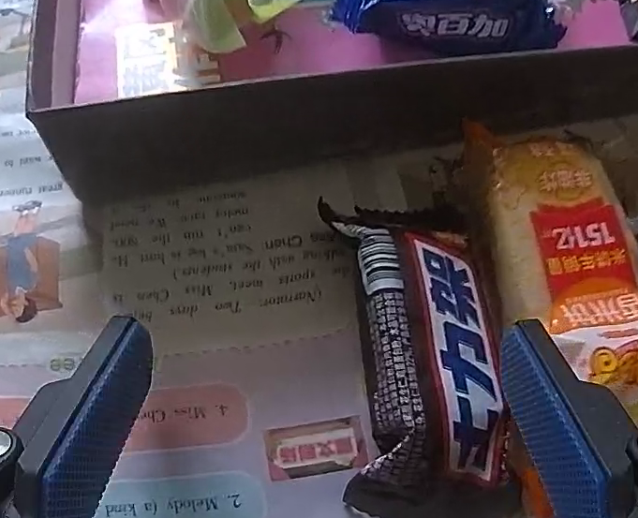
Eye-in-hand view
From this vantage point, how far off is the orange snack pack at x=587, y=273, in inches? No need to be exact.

The range from the camera to the orange snack pack at x=587, y=273 is 5 in.

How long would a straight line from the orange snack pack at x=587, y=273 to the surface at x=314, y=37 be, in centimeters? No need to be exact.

The orange snack pack at x=587, y=273 and the surface at x=314, y=37 are 11 cm apart.

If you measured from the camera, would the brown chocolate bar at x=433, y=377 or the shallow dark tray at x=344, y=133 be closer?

Of the brown chocolate bar at x=433, y=377 and the shallow dark tray at x=344, y=133, the lower depth value goes to the brown chocolate bar.

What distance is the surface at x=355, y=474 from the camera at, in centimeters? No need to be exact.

In this image, the depth of the surface at x=355, y=474 is roughly 13 cm.

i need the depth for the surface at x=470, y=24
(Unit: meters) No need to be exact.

The z-distance from the camera to the surface at x=470, y=24 is 0.16 m.

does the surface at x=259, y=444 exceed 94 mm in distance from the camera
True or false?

true

